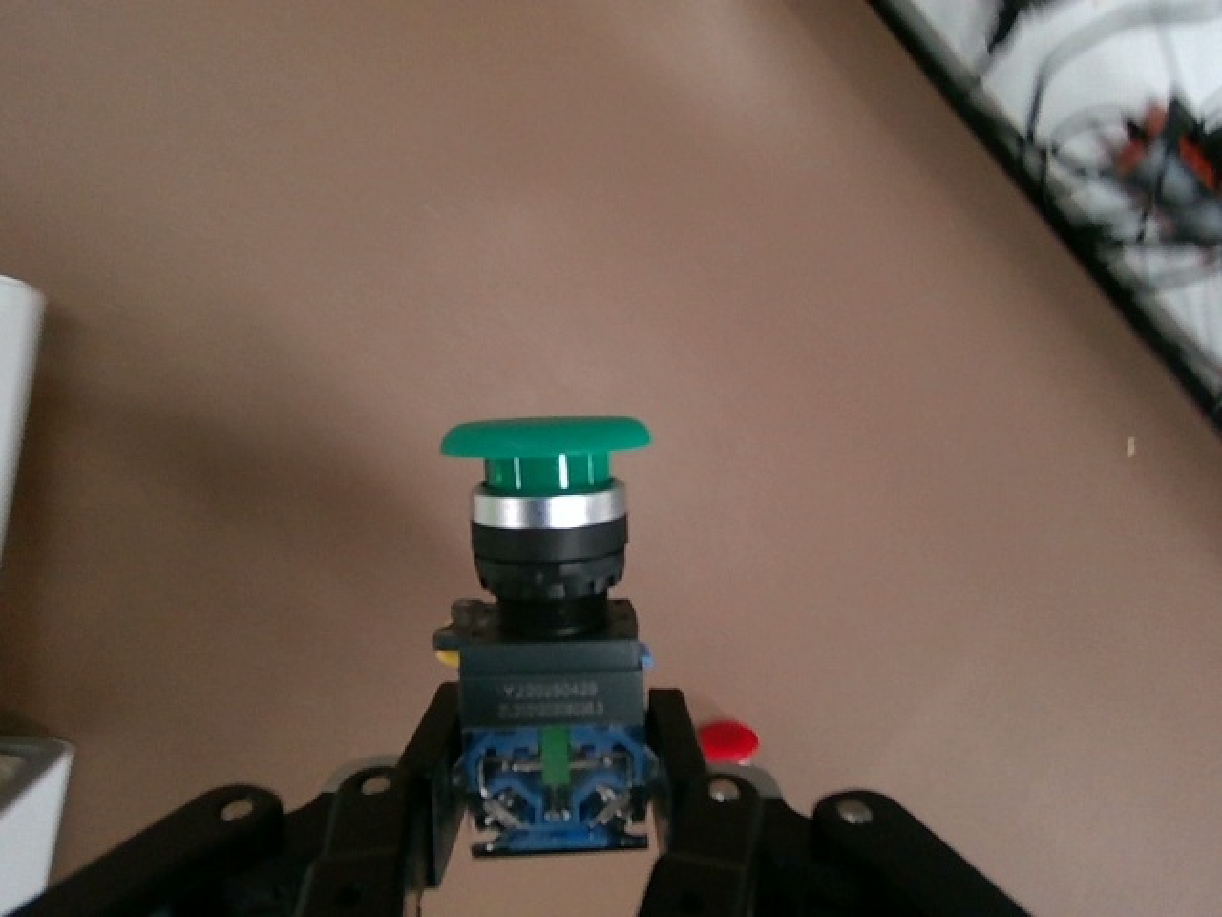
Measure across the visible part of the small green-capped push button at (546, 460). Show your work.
True size: about 1.4 cm
Edge pixels: (544, 417), (549, 493)
Apparent size = sqrt((549 - 544)^2 + (493 - 417)^2) = 76 px
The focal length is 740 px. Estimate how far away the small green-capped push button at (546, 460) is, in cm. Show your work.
Distance from the camera = focal length * true size / apparent size = 740 * 1.4 / 76 = 13.6 cm
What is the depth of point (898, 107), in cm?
46.0
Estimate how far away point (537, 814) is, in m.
0.13
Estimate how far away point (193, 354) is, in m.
0.38
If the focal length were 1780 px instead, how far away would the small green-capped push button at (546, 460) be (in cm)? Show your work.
Distance from the camera = focal length * true size / apparent size = 1780 * 1.4 / 76 = 32.8 cm
